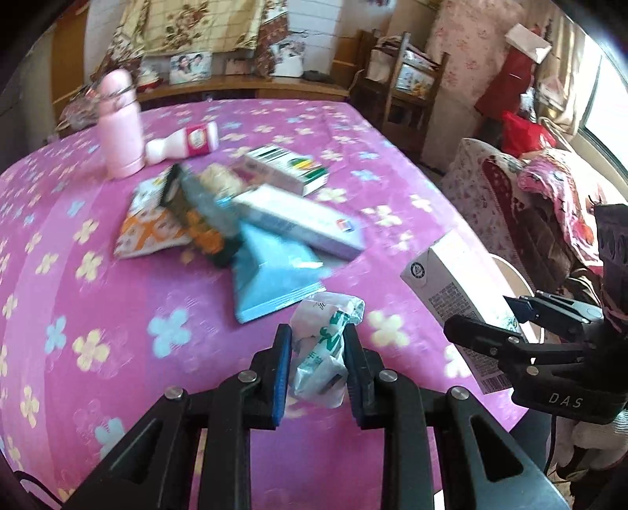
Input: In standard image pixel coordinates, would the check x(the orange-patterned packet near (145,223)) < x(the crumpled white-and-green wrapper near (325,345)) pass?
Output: Yes.
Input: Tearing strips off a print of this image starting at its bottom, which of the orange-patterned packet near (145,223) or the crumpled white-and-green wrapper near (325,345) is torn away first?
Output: The crumpled white-and-green wrapper.
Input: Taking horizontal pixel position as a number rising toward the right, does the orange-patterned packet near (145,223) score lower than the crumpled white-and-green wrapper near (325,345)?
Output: Yes.
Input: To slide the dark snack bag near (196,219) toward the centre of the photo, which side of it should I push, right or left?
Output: Left.
